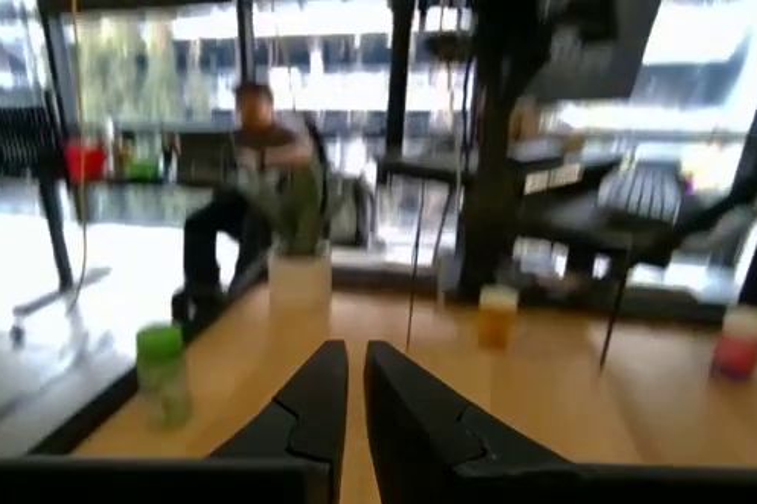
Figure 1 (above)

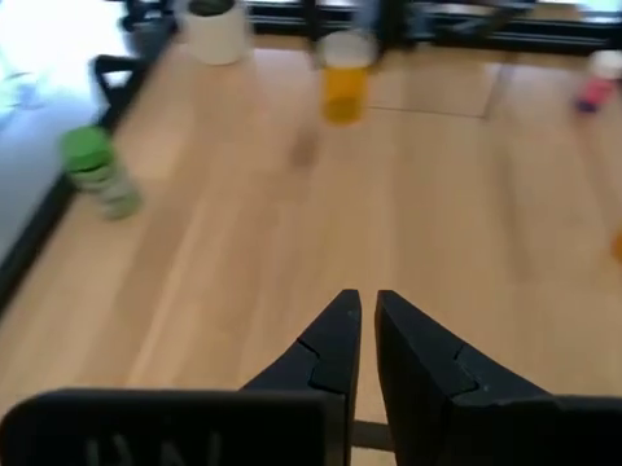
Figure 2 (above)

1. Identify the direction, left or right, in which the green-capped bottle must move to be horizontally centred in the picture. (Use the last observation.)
right
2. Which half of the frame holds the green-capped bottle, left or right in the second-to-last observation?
left
